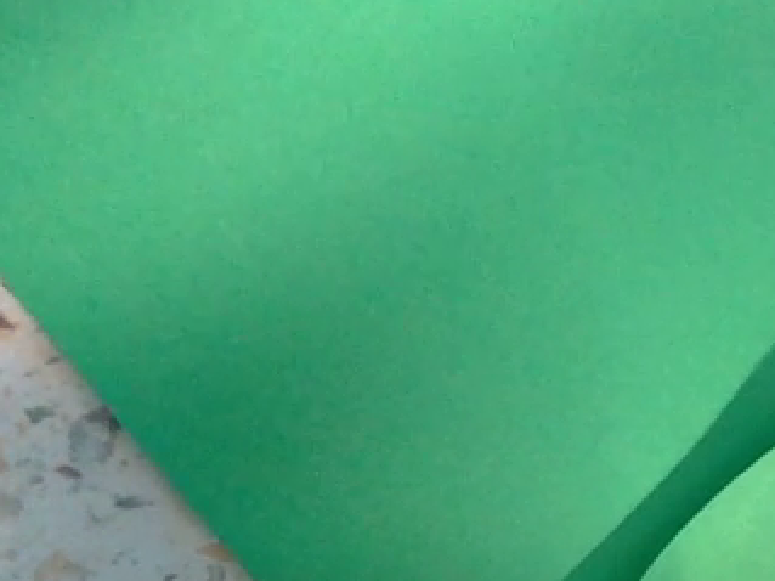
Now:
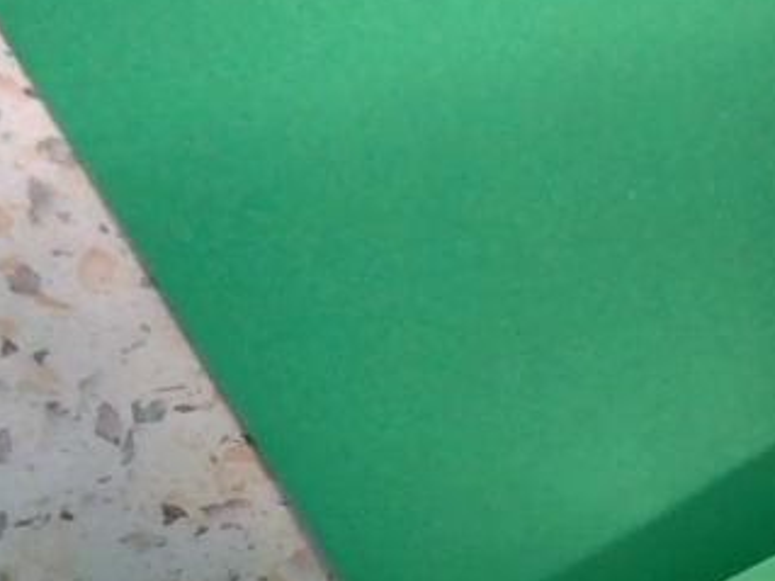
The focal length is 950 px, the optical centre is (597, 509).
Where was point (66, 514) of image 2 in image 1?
out of view
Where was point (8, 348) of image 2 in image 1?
out of view
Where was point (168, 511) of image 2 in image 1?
out of view
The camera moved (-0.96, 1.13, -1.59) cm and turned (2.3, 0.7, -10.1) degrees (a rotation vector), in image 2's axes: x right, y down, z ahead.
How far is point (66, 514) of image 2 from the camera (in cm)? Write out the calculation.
Same point in image 1: out of view, so can't triangulate
Depth by eye ≈ 8.7 cm
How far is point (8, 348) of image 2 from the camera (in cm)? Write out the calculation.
Same point in image 1: out of view, so can't triangulate
Depth by eye ≈ 8.4 cm
